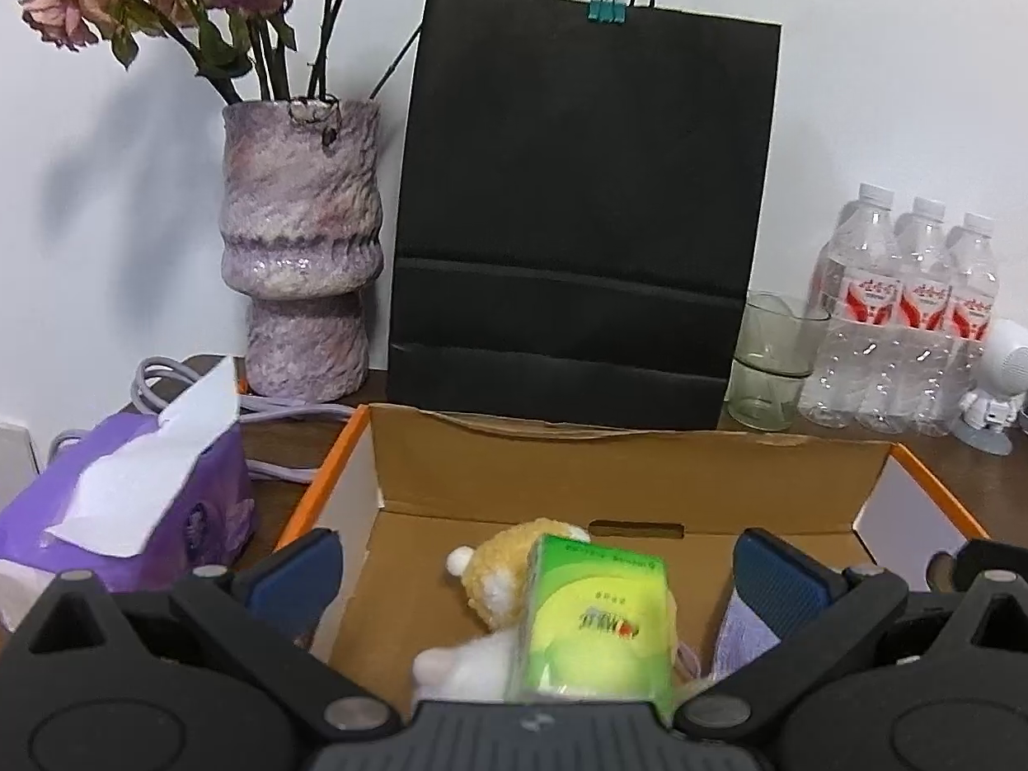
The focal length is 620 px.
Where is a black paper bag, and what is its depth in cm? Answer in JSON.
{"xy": [582, 176], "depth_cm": 40.9}
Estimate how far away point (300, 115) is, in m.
0.38
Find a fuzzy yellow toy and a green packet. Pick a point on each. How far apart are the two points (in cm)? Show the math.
Fuzzy yellow toy: at (490, 571), depth ≈ 26.0 cm
Green packet: at (595, 630), depth ≈ 18.9 cm
Difference in the image plane ≈ 4.0 cm
Depth difference = 26.0 - 18.9 = 7.1 cm
Total distance = √(difference in the image plane² + depth difference²) = √(4.0² + 7.1²) = 8.1 cm
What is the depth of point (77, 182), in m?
0.51
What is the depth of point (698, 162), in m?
0.40
